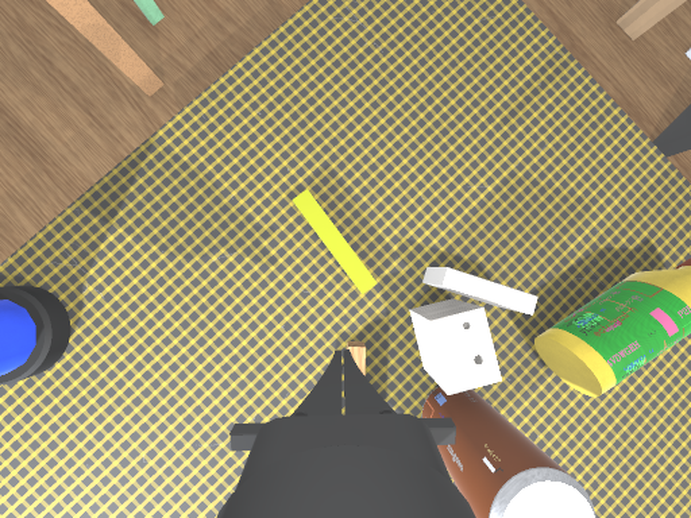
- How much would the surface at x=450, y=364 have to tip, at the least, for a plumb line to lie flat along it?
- approx. 89°
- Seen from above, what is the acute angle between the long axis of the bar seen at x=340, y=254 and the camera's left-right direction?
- approx. 53°
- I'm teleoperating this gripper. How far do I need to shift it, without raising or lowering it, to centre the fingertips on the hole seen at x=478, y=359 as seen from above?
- approx. 11.7 cm
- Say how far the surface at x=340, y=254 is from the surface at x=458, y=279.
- approx. 10.9 cm
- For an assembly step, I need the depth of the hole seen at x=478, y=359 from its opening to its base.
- approx. 1.0 cm
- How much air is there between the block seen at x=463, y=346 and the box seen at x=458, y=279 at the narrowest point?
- approx. 0.7 cm
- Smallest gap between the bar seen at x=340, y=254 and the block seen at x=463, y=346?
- approx. 4.6 cm
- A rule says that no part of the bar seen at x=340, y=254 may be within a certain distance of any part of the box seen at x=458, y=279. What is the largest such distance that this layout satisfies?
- approx. 5.0 cm
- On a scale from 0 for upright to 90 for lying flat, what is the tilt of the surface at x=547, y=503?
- approx. 90°
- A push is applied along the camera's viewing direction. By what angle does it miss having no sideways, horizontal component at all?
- approx. 3°
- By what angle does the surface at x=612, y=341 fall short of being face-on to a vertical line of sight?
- approx. 30°
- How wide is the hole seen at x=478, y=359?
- approx. 0.8 cm
